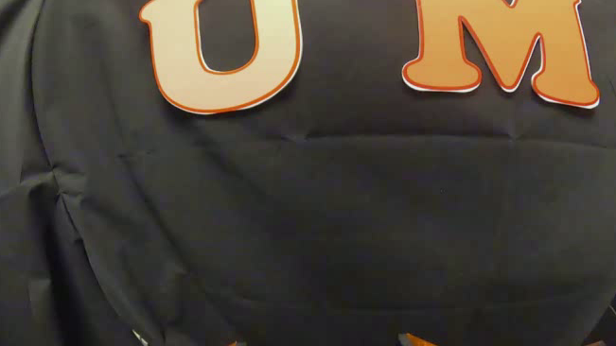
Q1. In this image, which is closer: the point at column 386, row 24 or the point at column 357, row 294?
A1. point at column 386, row 24

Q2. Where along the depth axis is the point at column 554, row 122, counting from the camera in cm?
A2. 39

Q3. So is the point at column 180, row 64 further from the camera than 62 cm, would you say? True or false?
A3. false

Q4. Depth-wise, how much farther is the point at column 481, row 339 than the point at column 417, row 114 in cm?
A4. 9

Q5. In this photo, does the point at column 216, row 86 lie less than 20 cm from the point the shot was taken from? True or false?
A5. false

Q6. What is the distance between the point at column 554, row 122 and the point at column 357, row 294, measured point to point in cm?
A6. 52

